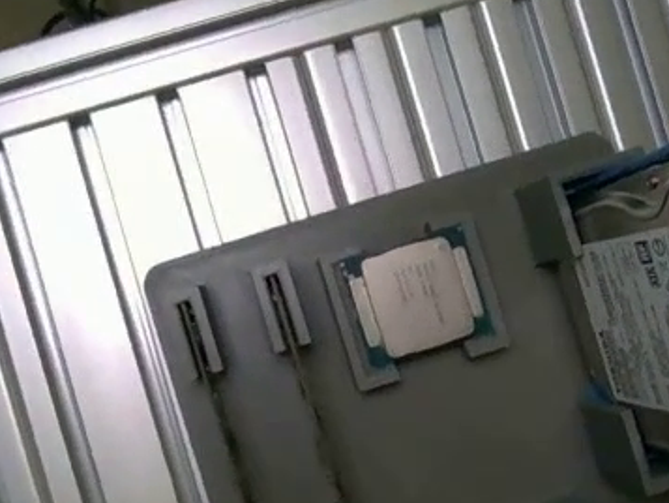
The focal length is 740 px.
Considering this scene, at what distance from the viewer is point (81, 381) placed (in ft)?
1.003

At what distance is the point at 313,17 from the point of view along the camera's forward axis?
331 mm

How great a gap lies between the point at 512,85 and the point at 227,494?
8.46 inches

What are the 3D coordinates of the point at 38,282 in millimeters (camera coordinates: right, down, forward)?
(-129, 13, 311)

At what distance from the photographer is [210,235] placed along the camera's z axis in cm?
31.9

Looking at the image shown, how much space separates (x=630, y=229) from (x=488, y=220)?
0.076 meters

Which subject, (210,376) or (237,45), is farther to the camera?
(237,45)

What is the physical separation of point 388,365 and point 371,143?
3.81 inches

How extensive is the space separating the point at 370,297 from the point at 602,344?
91mm

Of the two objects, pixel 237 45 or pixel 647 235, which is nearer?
pixel 647 235

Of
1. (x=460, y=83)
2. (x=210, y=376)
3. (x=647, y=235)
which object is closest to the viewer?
(x=647, y=235)

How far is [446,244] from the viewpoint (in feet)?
1.000

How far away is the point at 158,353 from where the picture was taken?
31.1 cm

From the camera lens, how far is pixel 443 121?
1.087 feet

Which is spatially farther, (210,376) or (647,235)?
(210,376)

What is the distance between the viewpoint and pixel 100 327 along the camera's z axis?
12.17 inches

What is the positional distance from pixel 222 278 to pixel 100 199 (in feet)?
0.214

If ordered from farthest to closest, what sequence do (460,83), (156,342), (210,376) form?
(460,83), (156,342), (210,376)

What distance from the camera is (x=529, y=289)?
320 millimetres

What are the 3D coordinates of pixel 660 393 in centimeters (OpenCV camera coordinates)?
(11.1, 4.9, 26.0)

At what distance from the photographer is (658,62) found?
13.57 inches

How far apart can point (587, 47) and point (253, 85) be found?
0.148m

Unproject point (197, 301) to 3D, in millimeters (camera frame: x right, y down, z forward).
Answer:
(-53, 19, 282)
